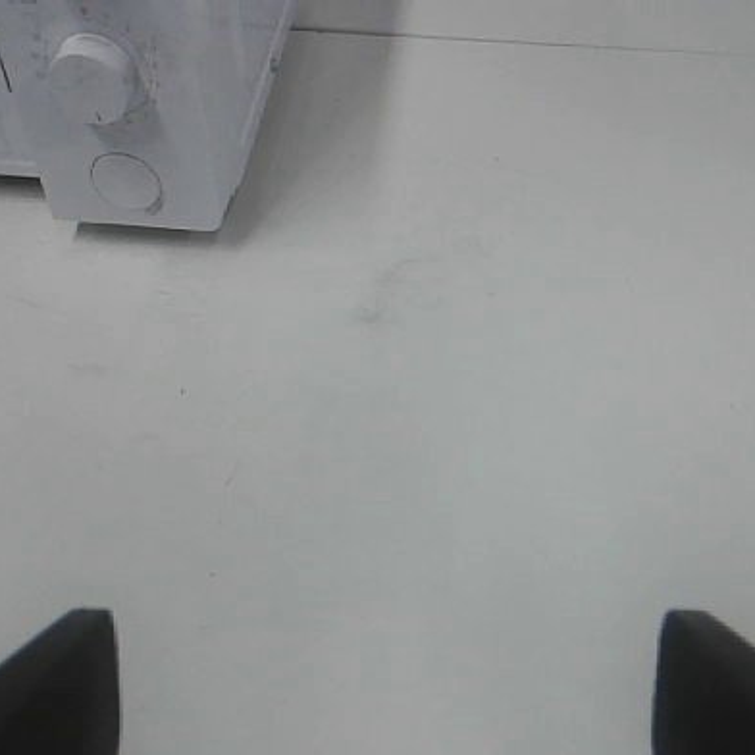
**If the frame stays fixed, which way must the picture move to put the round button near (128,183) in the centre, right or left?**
right

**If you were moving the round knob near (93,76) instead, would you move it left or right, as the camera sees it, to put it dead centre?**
right

